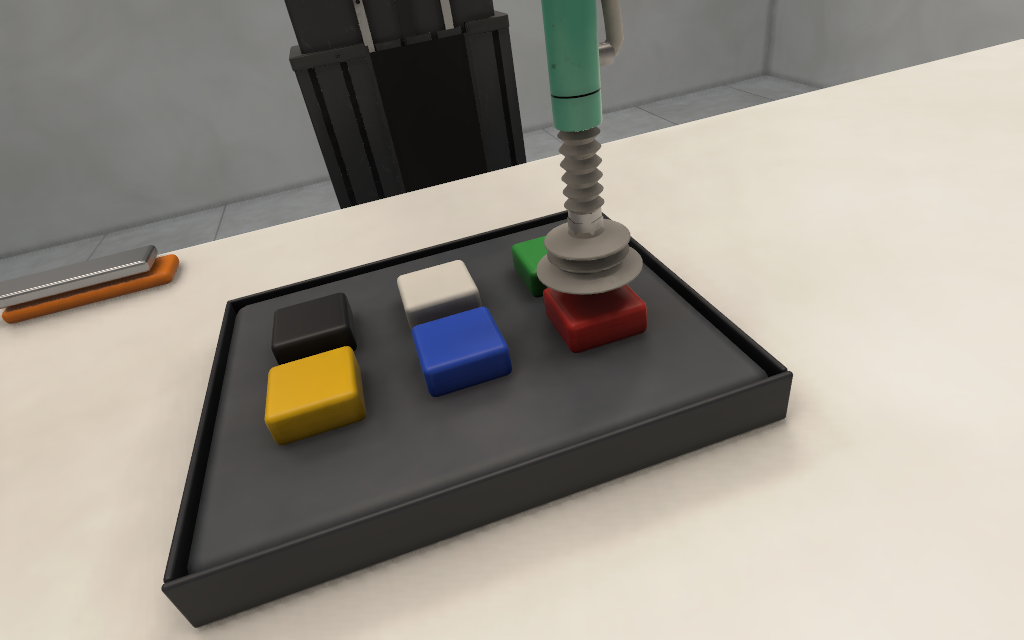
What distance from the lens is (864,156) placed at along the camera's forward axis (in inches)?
16.51

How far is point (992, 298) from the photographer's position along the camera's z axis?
0.882 ft

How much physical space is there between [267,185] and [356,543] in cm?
324.9

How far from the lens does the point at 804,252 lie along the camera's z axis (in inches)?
12.80

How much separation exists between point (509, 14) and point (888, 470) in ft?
10.67

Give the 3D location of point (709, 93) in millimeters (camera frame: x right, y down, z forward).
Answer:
(1189, -1363, 3460)

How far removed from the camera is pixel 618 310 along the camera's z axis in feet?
0.79

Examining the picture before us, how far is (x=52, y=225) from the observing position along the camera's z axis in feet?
9.44

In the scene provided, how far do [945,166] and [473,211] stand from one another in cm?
32.7

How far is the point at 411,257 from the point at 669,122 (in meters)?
3.10

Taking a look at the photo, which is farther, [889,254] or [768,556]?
[889,254]

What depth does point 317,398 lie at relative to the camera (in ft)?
0.73

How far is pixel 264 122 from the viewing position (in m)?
2.92

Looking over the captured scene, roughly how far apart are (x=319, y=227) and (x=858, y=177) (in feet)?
1.30

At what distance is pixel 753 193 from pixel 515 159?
1.607ft

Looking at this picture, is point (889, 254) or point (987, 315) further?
point (889, 254)

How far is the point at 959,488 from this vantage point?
192 mm

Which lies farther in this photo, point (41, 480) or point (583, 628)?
point (41, 480)

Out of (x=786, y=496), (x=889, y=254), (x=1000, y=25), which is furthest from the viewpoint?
(x=1000, y=25)

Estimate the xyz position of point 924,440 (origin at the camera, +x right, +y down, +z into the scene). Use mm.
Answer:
(150, 44, 210)

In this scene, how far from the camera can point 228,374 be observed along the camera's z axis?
0.27 metres

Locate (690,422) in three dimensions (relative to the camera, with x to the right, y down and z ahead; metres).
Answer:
(0.065, 0.037, 0.210)

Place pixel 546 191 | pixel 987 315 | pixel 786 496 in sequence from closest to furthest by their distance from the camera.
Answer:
pixel 786 496 < pixel 987 315 < pixel 546 191
